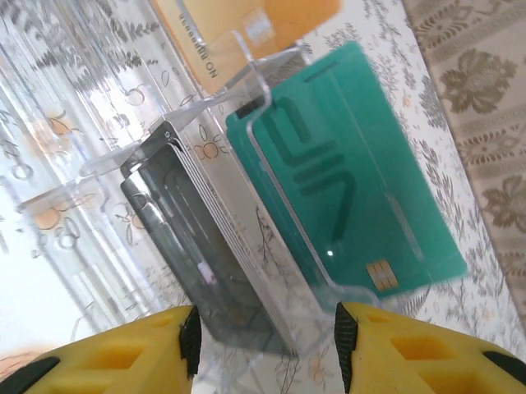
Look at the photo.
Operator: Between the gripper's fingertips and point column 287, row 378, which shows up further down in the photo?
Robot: Point column 287, row 378.
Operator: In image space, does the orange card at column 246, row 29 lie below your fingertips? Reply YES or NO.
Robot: NO.
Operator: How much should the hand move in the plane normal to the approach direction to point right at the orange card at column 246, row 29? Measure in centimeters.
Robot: Left: 0.7 cm, then up: 7.7 cm.
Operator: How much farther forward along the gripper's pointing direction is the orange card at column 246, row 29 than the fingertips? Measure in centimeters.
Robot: 4.5 cm.
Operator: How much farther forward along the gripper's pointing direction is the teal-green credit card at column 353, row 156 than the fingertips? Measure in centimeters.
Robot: 3.4 cm.
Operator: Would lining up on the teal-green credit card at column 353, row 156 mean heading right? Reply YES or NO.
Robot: YES.
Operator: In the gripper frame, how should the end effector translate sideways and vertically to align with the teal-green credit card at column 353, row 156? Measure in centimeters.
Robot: Right: 2.9 cm, then up: 3.8 cm.
